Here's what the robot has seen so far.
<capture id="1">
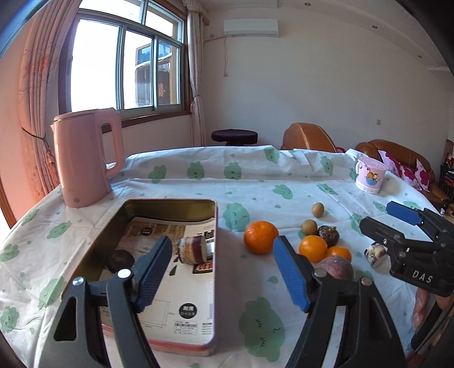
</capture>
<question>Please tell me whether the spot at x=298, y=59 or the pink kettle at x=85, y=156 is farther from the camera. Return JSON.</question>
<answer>{"answer": "spot at x=298, y=59"}</answer>
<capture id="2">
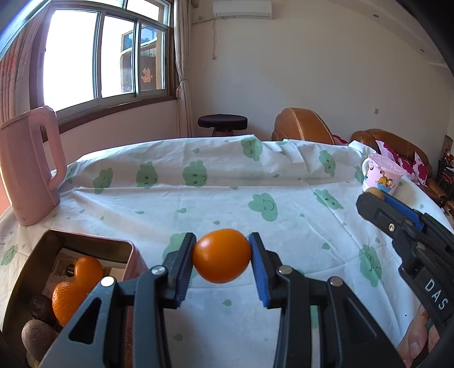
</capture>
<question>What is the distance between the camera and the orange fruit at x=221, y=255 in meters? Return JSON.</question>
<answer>{"answer_m": 0.09}</answer>
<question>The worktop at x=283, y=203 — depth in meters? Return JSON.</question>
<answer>{"answer_m": 0.26}</answer>
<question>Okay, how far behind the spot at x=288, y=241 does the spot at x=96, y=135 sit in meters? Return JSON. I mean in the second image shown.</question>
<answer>{"answer_m": 0.77}</answer>
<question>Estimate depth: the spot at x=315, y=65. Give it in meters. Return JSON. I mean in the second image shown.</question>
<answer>{"answer_m": 1.60}</answer>
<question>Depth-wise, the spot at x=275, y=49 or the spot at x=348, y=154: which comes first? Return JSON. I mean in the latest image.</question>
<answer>{"answer": "spot at x=348, y=154"}</answer>
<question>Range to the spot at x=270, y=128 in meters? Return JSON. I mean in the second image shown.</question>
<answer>{"answer_m": 2.24}</answer>
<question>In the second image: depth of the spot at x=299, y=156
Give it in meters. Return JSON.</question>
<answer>{"answer_m": 0.33}</answer>
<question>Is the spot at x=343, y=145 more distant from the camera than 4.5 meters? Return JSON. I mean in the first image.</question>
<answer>{"answer": false}</answer>
